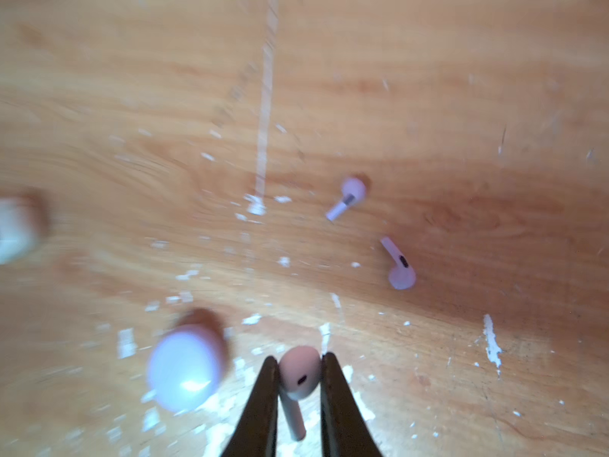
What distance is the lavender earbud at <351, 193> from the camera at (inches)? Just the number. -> 6.8
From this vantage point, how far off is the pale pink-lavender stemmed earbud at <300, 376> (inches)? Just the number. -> 3.4
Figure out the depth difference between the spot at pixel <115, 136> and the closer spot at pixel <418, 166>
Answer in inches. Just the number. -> 1.6
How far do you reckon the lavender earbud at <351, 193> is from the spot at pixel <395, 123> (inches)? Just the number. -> 2.4
